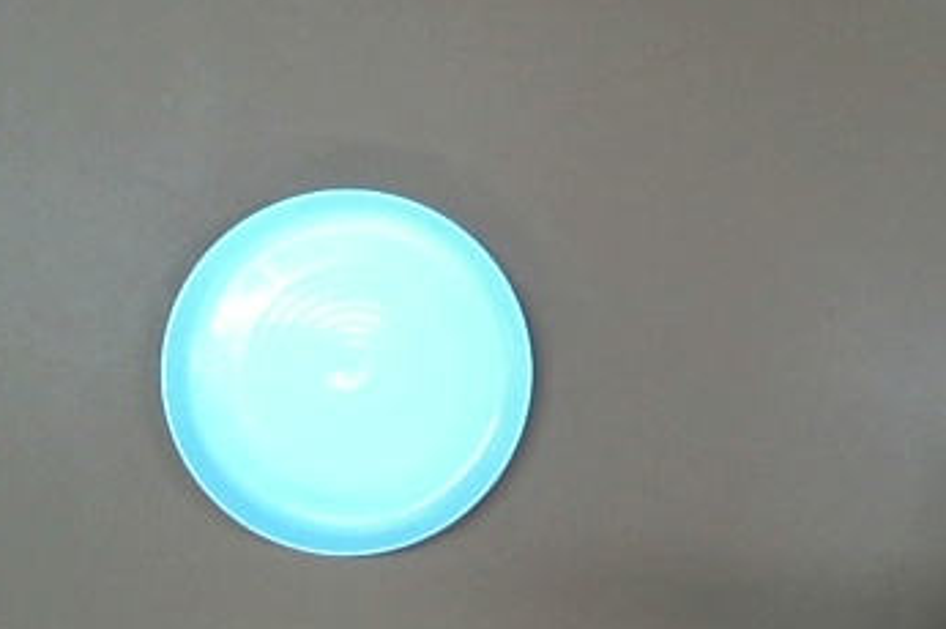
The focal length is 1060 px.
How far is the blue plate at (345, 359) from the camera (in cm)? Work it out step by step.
True size ≈ 18.7 cm
Edges: (162, 371), (531, 371)
Size in the image = 531 - 162 = 369 px
Distance = focal length × true size / size in the image = 1060 × 18.7 / 369 = 53.7 cm
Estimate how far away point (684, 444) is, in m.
0.57
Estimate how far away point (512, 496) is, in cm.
56.1
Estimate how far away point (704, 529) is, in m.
0.57
